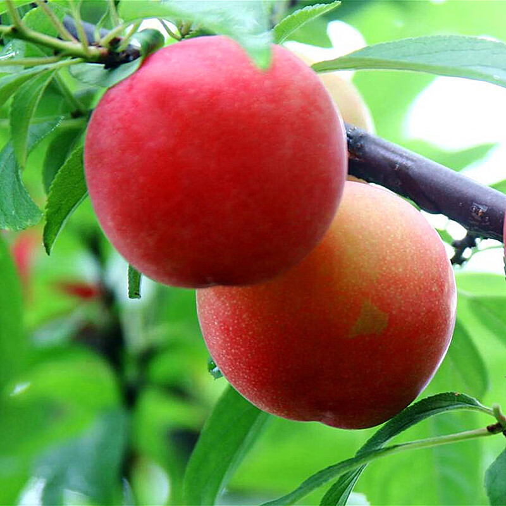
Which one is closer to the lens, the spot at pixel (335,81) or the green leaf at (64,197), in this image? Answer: The green leaf at (64,197).
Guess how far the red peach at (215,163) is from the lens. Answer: 29.1 centimeters.
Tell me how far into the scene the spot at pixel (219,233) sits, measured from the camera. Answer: 29.5 centimeters.
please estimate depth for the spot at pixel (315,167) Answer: 29.8 centimeters.
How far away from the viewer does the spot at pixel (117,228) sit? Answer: 30.4 centimeters.
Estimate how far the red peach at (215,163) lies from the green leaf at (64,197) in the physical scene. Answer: 7.2 centimeters.
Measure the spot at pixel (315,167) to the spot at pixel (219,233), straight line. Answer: 2.7 centimeters.
